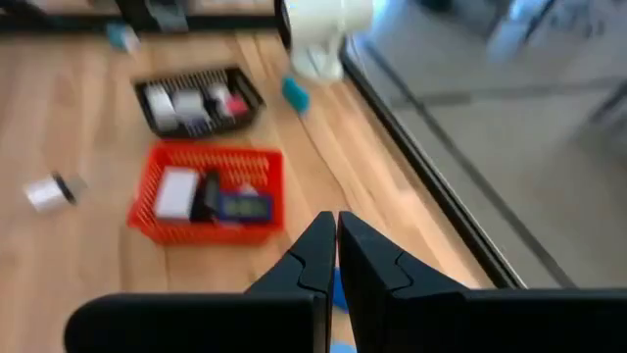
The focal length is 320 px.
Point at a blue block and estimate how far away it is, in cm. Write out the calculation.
Pixel: (297, 97)
Edge pixels: (283, 81), (308, 109)
Size in pixels = √((308 - 283)² + (109 - 81)²) = 38 px
Physical size ≈ 6.4 cm
Depth = focal length × physical size / size in pixels = 320 × 6.4 / 38 = 53.9 cm
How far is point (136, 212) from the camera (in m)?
0.316
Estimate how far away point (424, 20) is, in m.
2.875
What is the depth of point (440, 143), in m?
1.821
